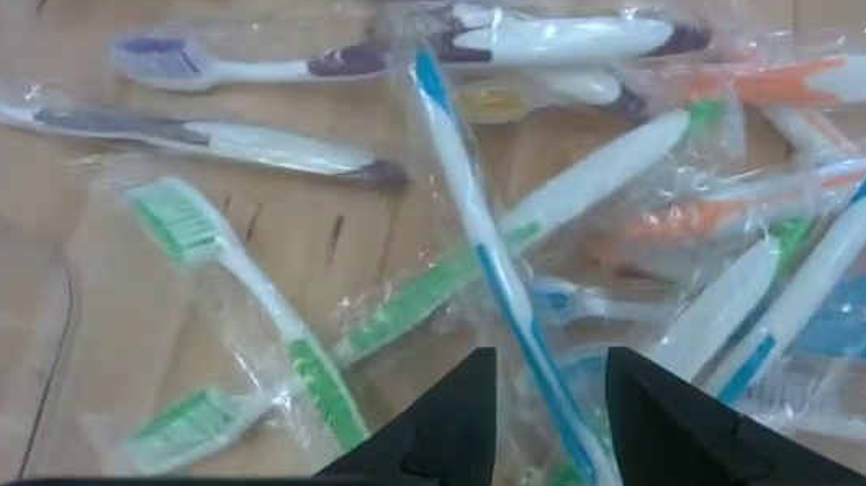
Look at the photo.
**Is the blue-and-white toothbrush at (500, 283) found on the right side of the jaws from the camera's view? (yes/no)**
no

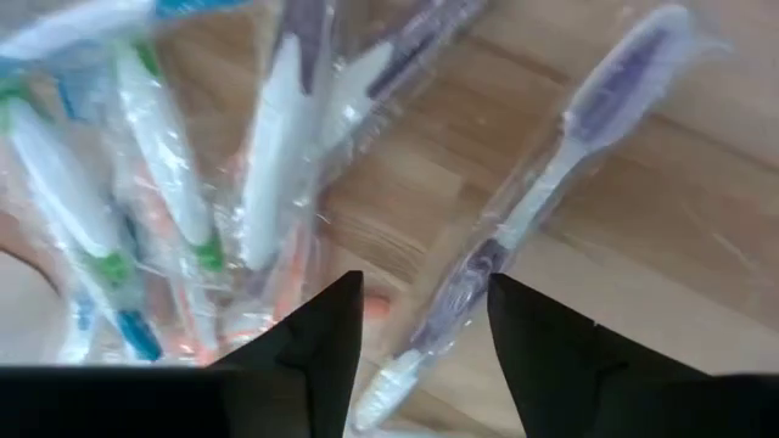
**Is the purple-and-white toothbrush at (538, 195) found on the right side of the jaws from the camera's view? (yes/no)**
yes

